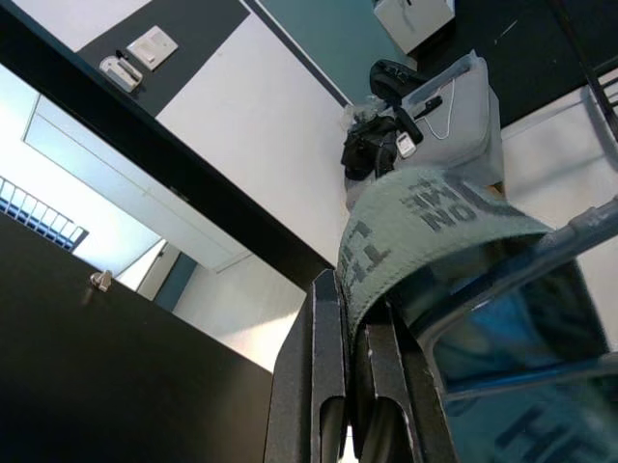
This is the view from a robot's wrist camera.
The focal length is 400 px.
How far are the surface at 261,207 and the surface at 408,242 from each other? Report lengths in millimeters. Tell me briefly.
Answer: Looks like 1068 mm.
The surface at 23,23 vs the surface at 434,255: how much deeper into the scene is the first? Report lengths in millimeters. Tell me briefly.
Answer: It's 792 mm farther away.
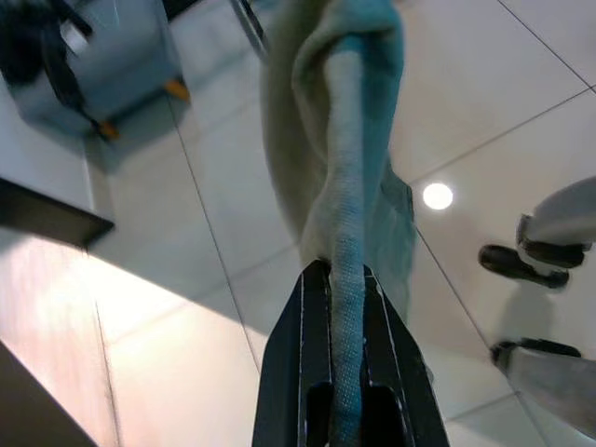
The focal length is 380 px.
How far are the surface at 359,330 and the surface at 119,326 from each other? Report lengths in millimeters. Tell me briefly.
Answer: Looks like 1303 mm.
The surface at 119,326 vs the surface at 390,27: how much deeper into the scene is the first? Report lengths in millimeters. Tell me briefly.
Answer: It's 1097 mm farther away.
